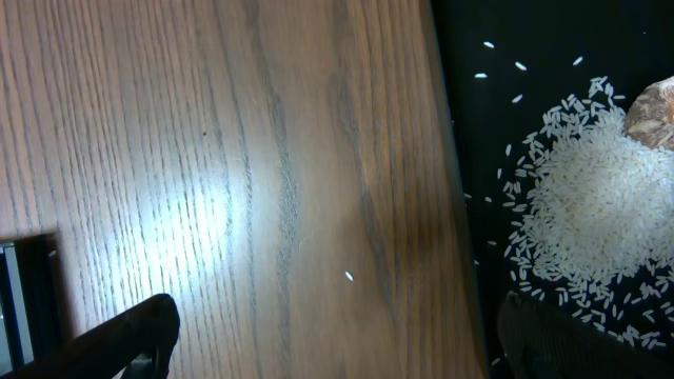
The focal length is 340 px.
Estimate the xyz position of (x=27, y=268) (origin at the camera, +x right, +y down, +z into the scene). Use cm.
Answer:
(-18.1, 4.6, 19.7)

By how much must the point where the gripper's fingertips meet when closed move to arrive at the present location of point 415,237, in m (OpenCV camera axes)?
(0.046, -0.006, 0.107)

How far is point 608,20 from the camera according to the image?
19.1 centimetres

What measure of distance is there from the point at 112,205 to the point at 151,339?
0.511 ft

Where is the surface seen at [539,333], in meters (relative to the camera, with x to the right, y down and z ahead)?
(0.046, 0.033, 0.077)

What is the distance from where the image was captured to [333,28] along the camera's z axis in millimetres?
197

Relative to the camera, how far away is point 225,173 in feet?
0.664

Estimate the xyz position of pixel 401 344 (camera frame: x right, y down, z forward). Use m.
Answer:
(0.037, 0.093, 0.206)

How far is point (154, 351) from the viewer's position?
3.30 inches

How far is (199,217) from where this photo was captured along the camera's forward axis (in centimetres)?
20.4

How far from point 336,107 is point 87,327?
0.204 m

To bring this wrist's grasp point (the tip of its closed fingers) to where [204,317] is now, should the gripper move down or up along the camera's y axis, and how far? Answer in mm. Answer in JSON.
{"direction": "down", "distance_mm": 44}

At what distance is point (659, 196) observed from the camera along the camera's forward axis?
19.4 cm

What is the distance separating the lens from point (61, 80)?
202 millimetres

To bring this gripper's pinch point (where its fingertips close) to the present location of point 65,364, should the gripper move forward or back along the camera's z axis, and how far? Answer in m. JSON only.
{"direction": "back", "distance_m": 0.037}

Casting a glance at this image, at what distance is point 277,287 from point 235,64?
134 millimetres

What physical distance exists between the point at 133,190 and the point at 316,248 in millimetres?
116

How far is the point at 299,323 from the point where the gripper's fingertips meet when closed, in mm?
123

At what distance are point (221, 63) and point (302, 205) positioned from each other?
0.314 feet

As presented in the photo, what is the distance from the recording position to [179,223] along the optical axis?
205 millimetres

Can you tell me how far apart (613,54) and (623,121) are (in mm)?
39

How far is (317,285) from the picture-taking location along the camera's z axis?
20.5cm
